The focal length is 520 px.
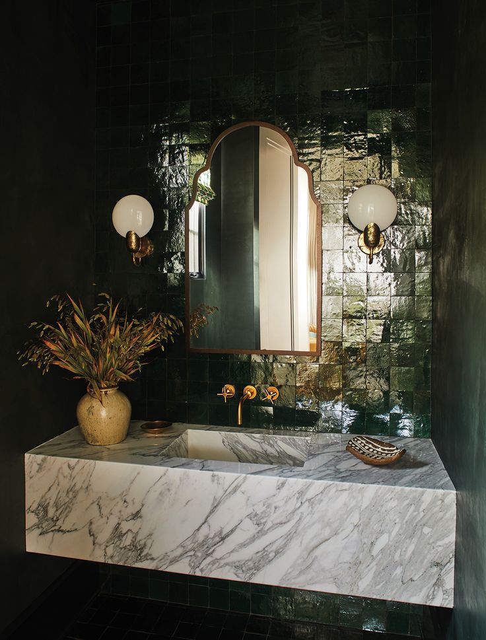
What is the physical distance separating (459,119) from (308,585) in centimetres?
167

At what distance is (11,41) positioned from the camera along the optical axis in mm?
2004

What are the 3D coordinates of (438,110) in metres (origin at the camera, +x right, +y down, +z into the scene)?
(0.78, -0.84, 2.09)

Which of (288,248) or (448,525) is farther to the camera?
(288,248)

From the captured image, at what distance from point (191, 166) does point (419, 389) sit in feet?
4.84

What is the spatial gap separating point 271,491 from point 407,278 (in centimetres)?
109

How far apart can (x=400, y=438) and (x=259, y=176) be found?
1343 mm

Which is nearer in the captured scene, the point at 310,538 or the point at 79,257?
the point at 310,538

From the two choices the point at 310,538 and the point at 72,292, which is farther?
the point at 72,292

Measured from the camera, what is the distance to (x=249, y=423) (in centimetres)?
247

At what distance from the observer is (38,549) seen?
2098 mm

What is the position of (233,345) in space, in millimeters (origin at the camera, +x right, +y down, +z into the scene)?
(-45, 122, 2473)

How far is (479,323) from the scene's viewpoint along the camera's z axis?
140 centimetres

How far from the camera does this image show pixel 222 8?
2.45 metres

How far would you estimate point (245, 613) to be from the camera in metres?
2.43

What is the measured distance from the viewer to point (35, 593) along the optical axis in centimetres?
213

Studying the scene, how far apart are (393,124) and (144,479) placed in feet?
5.97

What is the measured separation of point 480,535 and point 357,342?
1107 millimetres

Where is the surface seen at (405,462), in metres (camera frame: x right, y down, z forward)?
(0.62, 0.55, 2.01)

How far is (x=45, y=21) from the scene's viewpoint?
2.22 metres

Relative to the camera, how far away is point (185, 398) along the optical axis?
256cm
